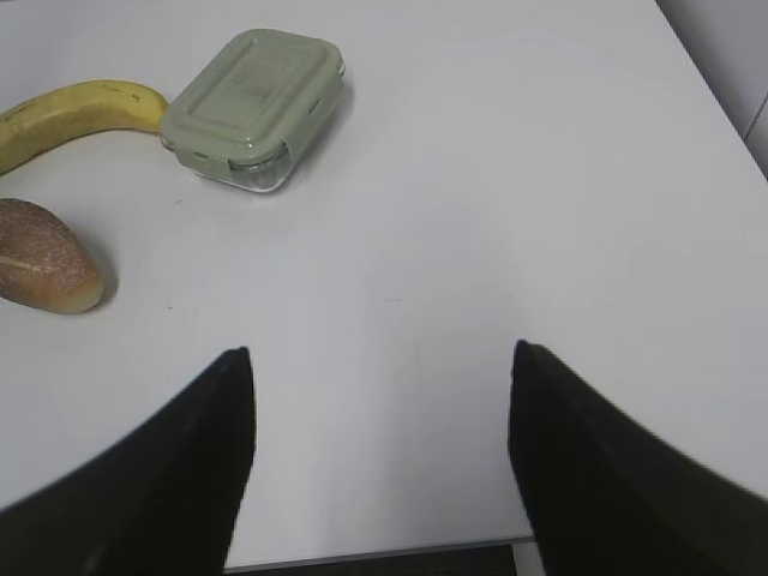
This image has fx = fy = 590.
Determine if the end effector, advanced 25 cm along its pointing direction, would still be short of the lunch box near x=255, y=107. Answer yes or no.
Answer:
Yes.
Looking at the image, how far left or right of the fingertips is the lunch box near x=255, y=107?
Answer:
Left 8.5 cm.
